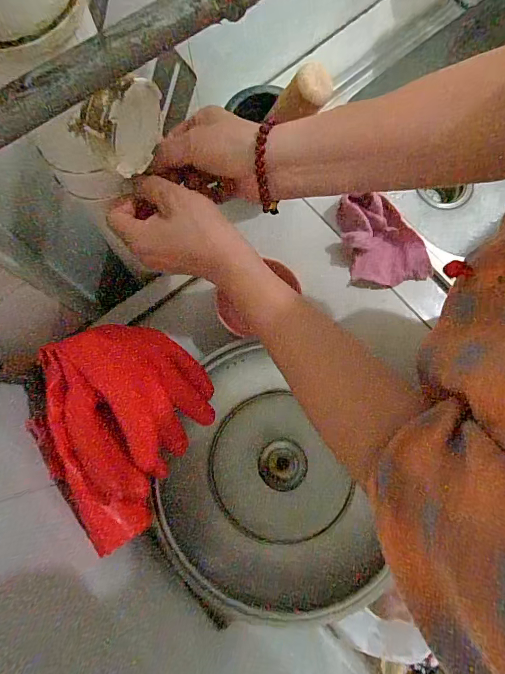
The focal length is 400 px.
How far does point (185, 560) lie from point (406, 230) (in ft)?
1.546

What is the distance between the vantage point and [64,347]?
1.351ft

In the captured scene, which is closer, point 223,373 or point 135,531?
point 135,531

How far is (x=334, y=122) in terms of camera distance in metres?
0.297

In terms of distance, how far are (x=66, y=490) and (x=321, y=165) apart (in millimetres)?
362

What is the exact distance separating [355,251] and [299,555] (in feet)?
1.236

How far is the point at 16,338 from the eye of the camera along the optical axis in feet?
1.299

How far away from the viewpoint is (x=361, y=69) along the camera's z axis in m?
0.608

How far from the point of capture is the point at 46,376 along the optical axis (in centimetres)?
40.2

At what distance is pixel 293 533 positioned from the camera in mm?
436

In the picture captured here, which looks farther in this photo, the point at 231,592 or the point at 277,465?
the point at 277,465

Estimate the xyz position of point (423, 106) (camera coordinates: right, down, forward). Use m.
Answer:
(0.122, -0.164, 0.282)

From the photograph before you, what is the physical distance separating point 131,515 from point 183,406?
4.56 inches

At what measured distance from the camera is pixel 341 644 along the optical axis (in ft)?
1.140

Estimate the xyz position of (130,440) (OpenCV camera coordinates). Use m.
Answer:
(-0.126, 0.107, 0.409)

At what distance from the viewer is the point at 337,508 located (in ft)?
1.466

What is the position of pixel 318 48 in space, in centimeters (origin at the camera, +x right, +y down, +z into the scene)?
(10.2, -44.7, 61.5)

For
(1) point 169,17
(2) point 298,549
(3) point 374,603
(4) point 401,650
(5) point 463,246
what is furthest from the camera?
(5) point 463,246

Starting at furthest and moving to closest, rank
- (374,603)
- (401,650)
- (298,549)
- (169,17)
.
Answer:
(298,549) > (374,603) > (401,650) > (169,17)

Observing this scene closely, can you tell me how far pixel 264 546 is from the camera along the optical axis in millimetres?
427

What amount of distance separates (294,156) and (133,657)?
0.397 meters

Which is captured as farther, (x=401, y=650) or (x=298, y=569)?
(x=298, y=569)

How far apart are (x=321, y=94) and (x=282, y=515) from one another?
44.9 centimetres
